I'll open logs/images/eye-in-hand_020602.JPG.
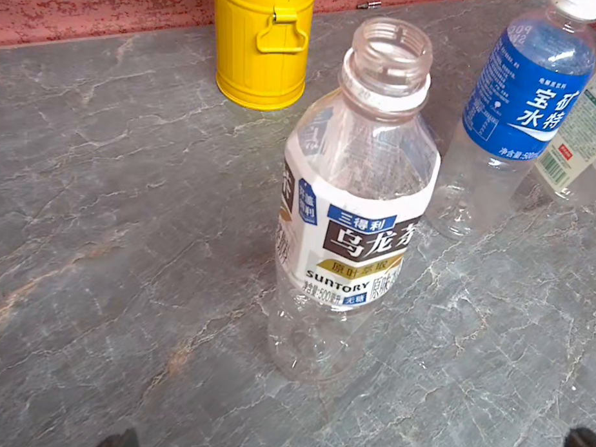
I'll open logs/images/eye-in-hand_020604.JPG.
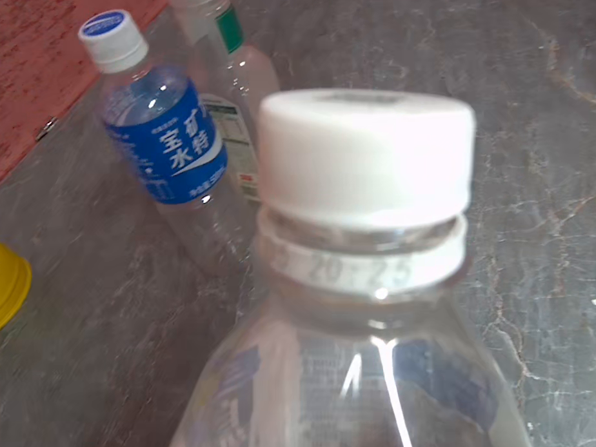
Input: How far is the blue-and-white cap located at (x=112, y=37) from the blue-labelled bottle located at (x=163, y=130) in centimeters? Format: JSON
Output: {"value_cm": 5.5}
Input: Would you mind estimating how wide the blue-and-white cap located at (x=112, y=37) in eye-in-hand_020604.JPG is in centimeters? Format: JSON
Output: {"value_cm": 3.0}
